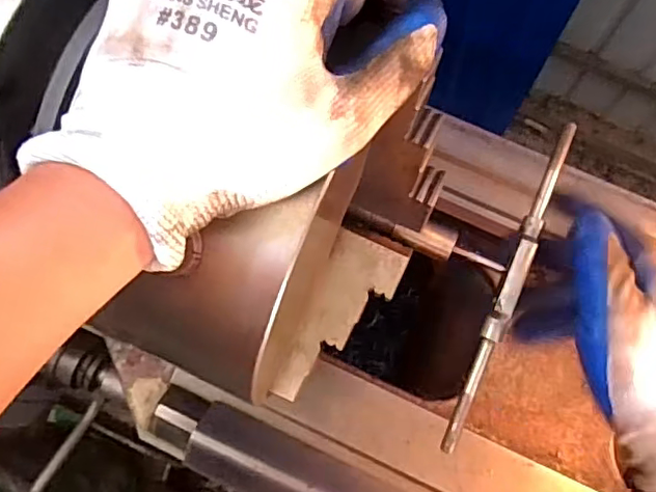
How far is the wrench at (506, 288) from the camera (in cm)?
32.9
